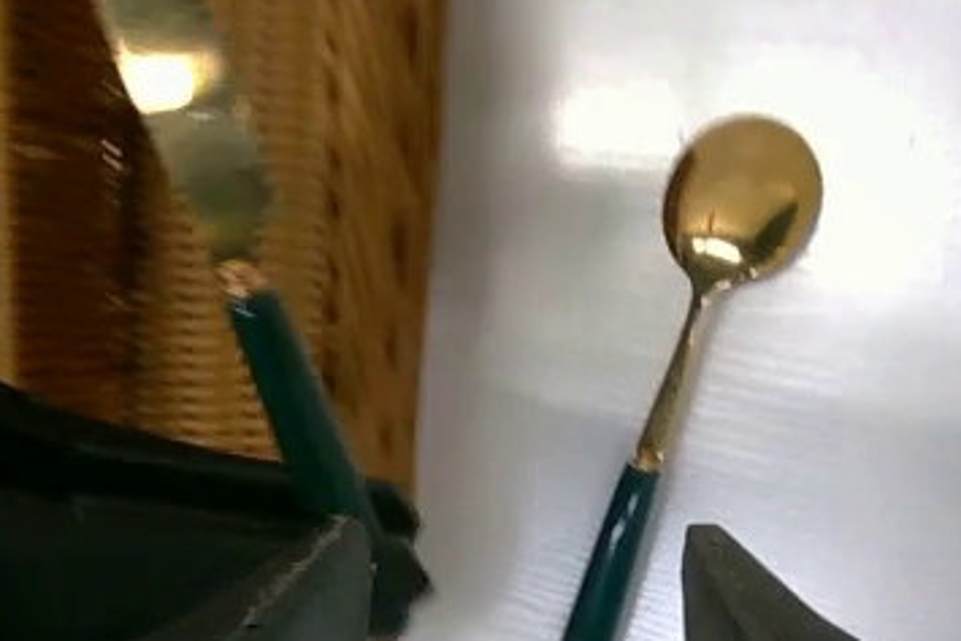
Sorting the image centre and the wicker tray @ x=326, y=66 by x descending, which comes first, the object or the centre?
The centre.
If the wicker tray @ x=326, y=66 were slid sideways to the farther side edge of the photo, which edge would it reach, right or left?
Right.
